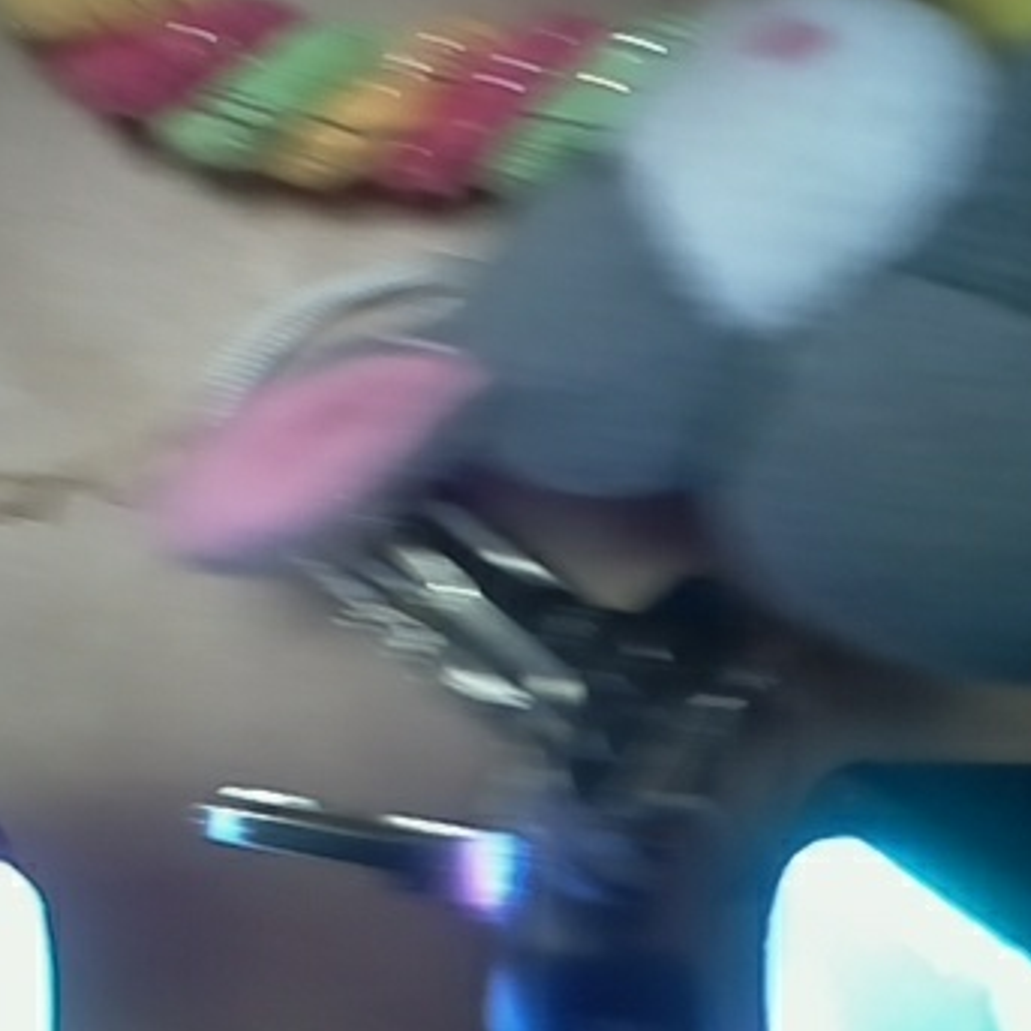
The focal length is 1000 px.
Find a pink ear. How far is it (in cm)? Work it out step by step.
Pixel: (323, 440)
Edges: (169, 543), (452, 354)
Size in pixels = √((452 - 169)² + (543 - 354)²) = 340 px
True size ≈ 2.5 cm
Depth = focal length · true size / size in pixels = 1000 · 2.5 / 340 = 7.4 cm
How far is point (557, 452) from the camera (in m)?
0.070
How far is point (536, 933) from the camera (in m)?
0.102
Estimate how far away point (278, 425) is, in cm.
7.2
